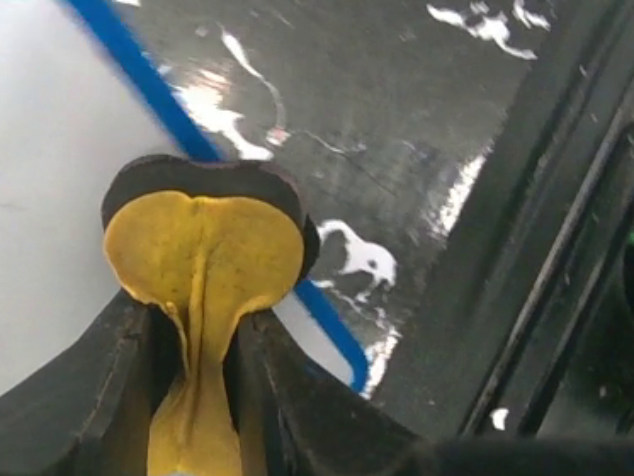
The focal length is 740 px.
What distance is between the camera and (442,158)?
0.809 feet

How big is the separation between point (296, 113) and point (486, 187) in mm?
66

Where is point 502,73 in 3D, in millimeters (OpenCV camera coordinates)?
(59, -54, 251)

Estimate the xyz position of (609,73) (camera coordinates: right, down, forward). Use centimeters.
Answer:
(9.7, -5.5, 26.2)

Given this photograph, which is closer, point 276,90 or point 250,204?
point 250,204

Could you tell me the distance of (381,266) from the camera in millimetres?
242

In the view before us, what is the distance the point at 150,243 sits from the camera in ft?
0.402

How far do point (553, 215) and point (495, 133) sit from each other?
34mm

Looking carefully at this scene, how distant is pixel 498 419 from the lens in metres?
0.245

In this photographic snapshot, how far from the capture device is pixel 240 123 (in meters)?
0.242

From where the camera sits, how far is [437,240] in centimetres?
24.5

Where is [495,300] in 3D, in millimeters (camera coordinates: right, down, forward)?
(57, 20, 252)

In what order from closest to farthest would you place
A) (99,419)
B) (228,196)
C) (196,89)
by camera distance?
1. (99,419)
2. (228,196)
3. (196,89)

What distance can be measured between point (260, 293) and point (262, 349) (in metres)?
0.019

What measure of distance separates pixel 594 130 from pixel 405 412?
0.113 metres

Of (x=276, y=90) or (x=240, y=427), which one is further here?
(x=276, y=90)

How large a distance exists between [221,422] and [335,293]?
0.359 feet

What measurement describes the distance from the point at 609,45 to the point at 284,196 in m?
0.180

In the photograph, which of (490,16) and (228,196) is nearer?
(228,196)

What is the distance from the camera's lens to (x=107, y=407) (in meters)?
0.086

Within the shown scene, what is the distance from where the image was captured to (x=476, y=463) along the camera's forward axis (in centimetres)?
3.6

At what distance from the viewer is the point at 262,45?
0.802 ft

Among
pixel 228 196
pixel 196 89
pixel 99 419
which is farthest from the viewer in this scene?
pixel 196 89
